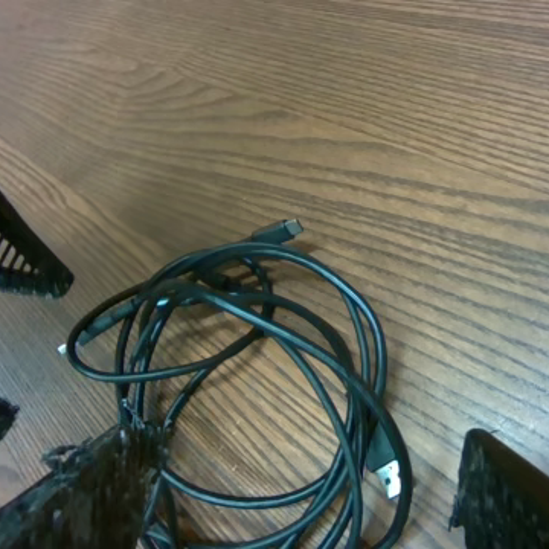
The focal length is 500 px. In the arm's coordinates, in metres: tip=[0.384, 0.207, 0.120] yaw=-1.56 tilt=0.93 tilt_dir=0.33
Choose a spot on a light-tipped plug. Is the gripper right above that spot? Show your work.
Light-tipped plug: pixel (386, 476)
Going straight down, the gripper lands at: (434, 479)
Gap right in the picture ≈ -0.020 m
Gap up in the picture ≈ 0.001 m
Picture right, in the arm's axes = (cos(yaw), sin(yaw)) = (cos(-1.56), sin(-1.56)) = (0.011, -1.000)
Picture up, in the arm's axes = (-sin(yaw), cos(yaw)) = (1.000, 0.011)
Move = gap right · picture right + gap up · picture up = -0.020 · (0.011, -1.000) + 0.001 · (1.000, 0.011) = (0.001, 0.020) m
Target = tip + move = (0.384, 0.207) + (0.001, 0.020) = (0.385, 0.227) m
Length of the move = √(0.001² + 0.020²) = 0.02002 m
Lined up (within 0.02 m)? 0.02002 ≥ 0.02, so no
